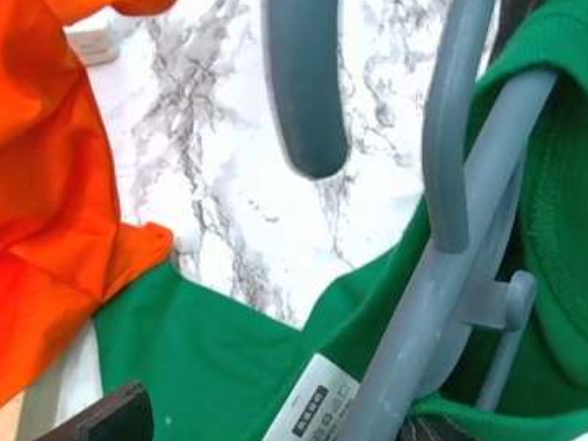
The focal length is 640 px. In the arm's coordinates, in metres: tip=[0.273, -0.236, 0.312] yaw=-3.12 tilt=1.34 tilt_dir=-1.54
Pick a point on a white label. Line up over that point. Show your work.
White label: pixel (302, 436)
Spot straight below the gripper: (270, 434)
Gap right in the image ≈ 0.009 m
Gap up in the image ≈ 0.000 m
Image right, in the arm's axes = (cos(yaw), sin(yaw)) = (cos(-3.12), sin(-3.12)) = (-1.000, -0.022)
Image up, in the arm's axes = (-sin(yaw), cos(yaw)) = (0.022, -1.000)
Move = gap right × image right + gap up × image up = 0.009 × (-1.000, -0.022) + 0.000 × (0.022, -1.000) = (-0.009, 0.000) m
Target = tip + move = (0.273, -0.236) + (-0.009, 0.000) = (0.264, -0.236) m
Distance to move = √((-0.009)² + 0.000²) = 0.009 m
Lined up before moving (within 0.02 m)? 0.009 < 0.02, so yes
